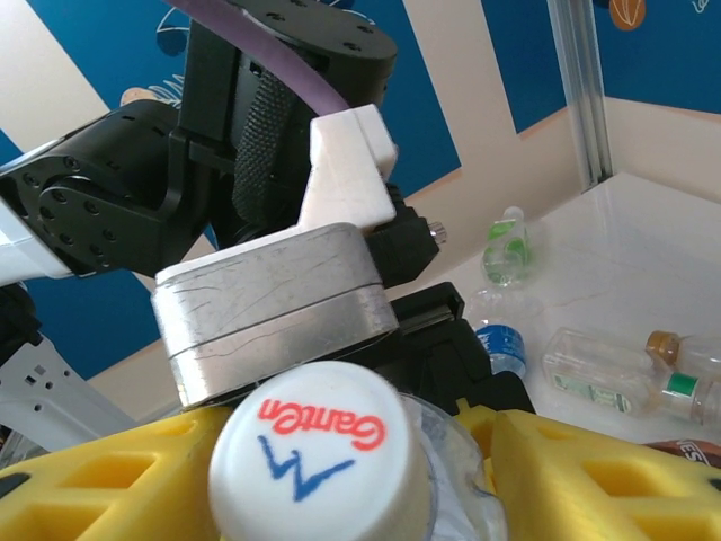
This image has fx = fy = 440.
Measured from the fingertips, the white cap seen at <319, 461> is 3.4 centimetres away.
